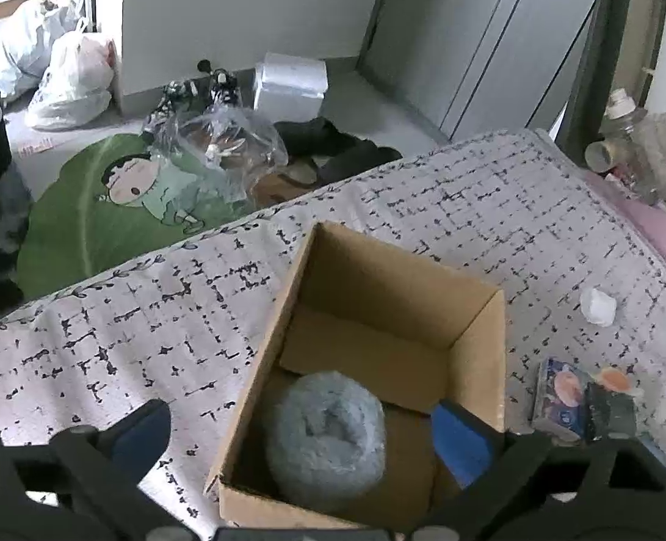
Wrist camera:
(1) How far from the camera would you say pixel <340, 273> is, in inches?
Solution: 13.8
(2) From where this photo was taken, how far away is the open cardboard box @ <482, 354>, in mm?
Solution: 315
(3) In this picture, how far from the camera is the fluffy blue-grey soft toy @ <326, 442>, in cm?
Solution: 24.9
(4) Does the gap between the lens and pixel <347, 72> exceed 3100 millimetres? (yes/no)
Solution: No.
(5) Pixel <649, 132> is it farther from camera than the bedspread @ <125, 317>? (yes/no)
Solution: Yes.
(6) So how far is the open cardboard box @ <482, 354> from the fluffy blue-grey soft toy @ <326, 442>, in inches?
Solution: 5.4
